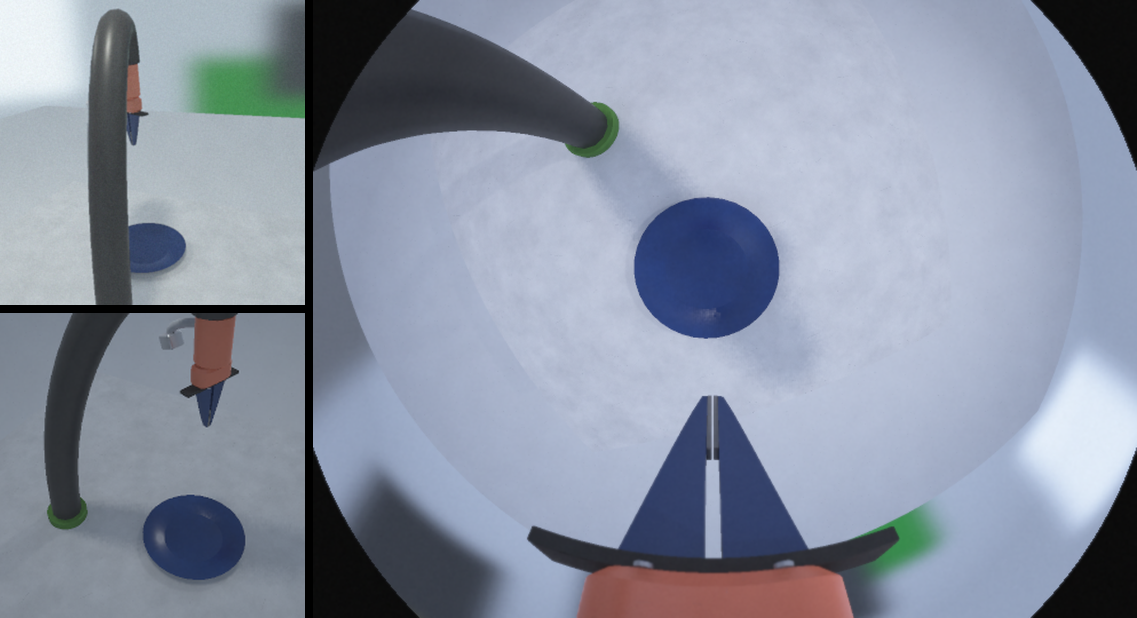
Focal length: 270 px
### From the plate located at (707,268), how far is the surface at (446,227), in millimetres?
1754 millimetres or so.

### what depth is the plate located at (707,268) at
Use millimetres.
The plate located at (707,268) sits about 411 millimetres away.

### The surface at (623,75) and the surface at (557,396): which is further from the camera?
The farther one is the surface at (557,396).

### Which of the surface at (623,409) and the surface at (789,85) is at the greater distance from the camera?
The surface at (623,409) is further away.

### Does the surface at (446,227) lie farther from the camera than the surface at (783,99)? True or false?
true

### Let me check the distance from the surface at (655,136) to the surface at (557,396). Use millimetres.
Somewhere around 552 millimetres.

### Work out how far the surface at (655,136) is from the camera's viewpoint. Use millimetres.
Depth: 334 millimetres.

